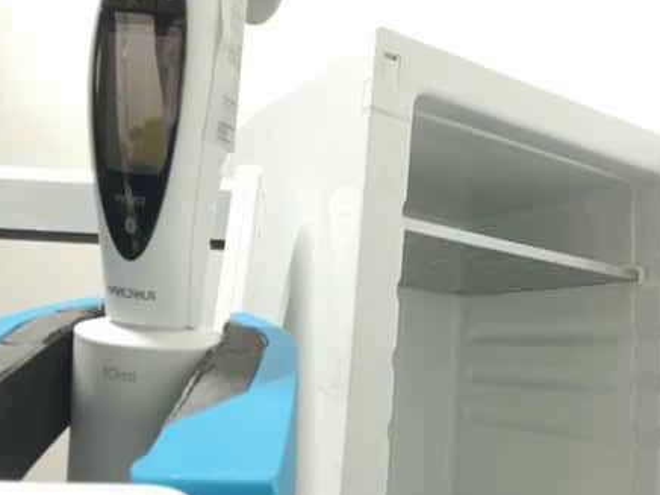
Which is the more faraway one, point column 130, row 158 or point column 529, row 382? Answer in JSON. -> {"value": "point column 529, row 382"}
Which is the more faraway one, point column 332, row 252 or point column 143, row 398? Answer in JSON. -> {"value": "point column 332, row 252"}
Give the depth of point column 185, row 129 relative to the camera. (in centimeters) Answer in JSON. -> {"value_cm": 11.8}
